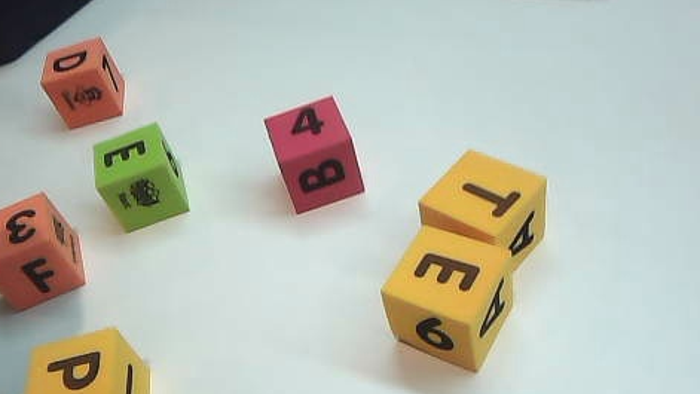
Q: How far should the jaws open to grab the green cube near (138, 176)? (Unit: centimetres)
A: A gripper closing on the green cube near (138, 176) needs an opening of about 5.7 cm.
Q: What depth does the camera see the green cube near (138, 176) at? (Unit: centimetres)
A: The estimated depth of the green cube near (138, 176) from the camera is 46.8 cm.
